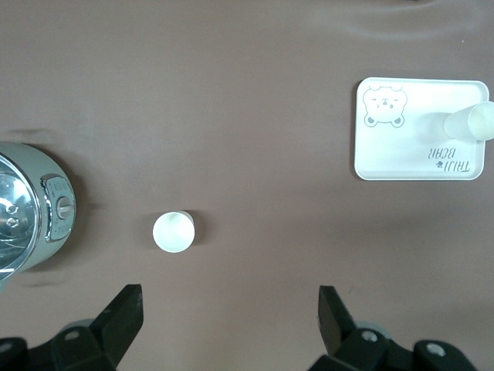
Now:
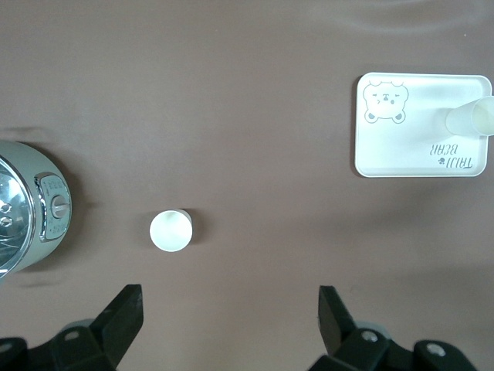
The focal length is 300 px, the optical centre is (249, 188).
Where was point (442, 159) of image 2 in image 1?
[440, 163]
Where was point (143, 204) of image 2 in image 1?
[146, 205]
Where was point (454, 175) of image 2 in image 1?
[452, 178]
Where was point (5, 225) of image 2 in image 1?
[12, 225]
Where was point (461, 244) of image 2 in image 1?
[458, 246]
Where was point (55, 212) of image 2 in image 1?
[60, 213]
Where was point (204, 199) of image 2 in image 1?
[206, 200]
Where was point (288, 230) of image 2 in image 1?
[288, 232]
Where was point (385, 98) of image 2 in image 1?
[384, 103]
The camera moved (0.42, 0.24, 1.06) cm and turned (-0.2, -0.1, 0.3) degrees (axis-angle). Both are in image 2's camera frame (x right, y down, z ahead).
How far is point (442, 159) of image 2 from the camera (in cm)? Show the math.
Match in image 1: (440, 163)
Lens distortion: small
Corrected for the turn = (440, 163) rotated by (0.2, 0.1, -0.3) degrees = (441, 161)
Disparity in y = 161 - 159 = 2 px, too small to triangulate
Depth by eye ≈ 66.7 cm
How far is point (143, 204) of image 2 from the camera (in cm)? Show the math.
Match in image 1: (146, 205)
Lens distortion: small
Corrected for the turn = (146, 205) rotated by (0.2, 0.1, -0.3) degrees = (147, 204)
Disparity in x = 147 - 143 = 4 px, too small to triangulate
Depth by eye ≈ 62.3 cm
